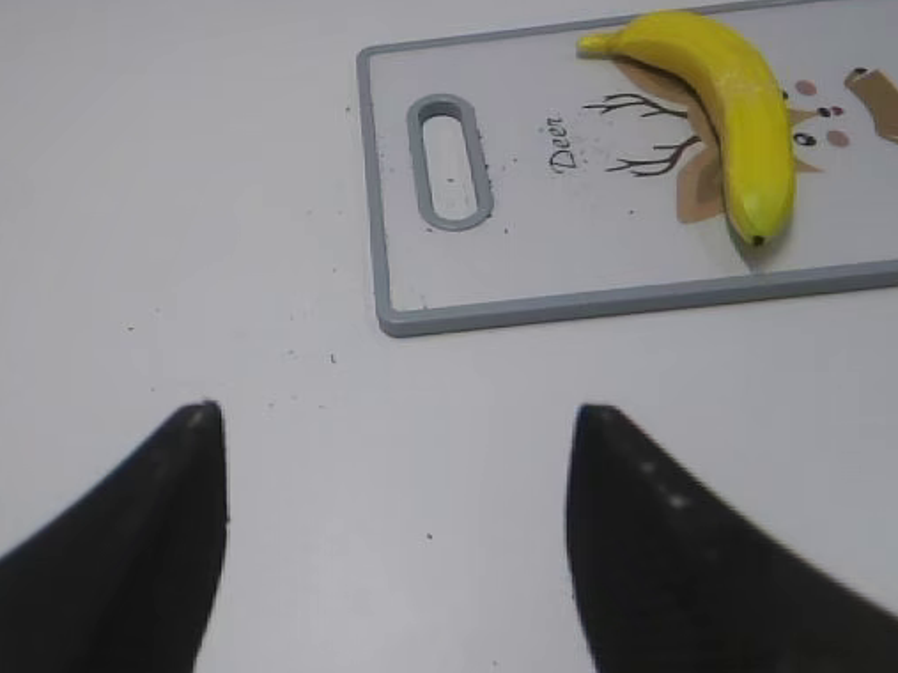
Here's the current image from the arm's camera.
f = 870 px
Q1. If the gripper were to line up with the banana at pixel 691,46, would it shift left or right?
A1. Relative to my fingers, the banana at pixel 691,46 is on my right.

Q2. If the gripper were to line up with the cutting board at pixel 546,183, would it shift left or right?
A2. Relative to my fingers, the cutting board at pixel 546,183 is on my right.

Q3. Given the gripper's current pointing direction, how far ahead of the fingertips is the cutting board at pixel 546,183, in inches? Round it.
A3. Projected onto the approach axis, the distance from the fingertips to the cutting board at pixel 546,183 comes to 14 inches.

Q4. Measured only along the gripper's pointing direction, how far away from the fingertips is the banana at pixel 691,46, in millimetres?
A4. The remaining forward travel before the fingers are even with the banana at pixel 691,46 is 400 millimetres.

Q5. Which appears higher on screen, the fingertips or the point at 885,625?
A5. In the image, the fingertips appear higher than the point at 885,625.

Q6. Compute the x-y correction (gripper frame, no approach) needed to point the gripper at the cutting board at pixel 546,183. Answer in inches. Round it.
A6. The alignment correction needed for the cutting board at pixel 546,183 in the end effector's frame is 3 inches to the right and 3 inches down.

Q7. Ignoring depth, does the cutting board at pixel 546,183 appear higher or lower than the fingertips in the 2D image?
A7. In the 2D image, the cutting board at pixel 546,183 appears higher than the fingertips.

